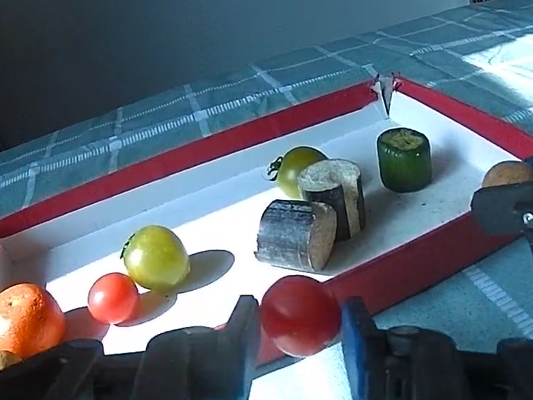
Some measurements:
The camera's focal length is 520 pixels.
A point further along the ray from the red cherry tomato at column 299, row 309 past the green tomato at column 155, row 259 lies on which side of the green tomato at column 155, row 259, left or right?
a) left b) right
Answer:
a
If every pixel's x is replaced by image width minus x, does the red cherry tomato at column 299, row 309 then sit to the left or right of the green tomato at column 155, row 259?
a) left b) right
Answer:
a
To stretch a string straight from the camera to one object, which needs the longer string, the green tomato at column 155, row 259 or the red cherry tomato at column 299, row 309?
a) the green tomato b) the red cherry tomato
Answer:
a
